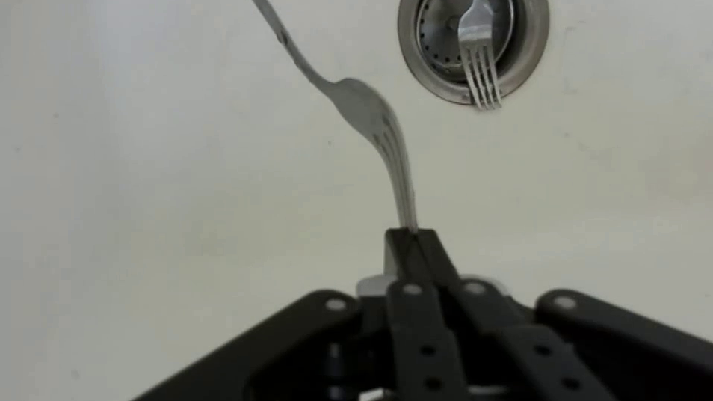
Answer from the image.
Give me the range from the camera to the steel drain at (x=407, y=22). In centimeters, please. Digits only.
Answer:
39.1
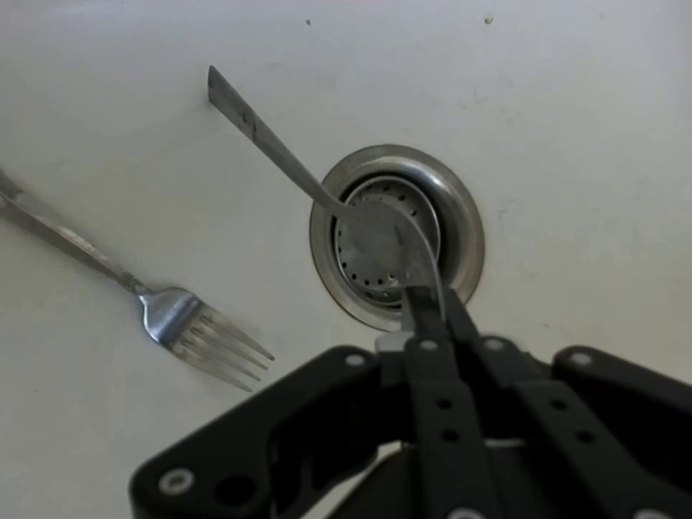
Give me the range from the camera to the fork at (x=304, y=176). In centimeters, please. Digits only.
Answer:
29.6
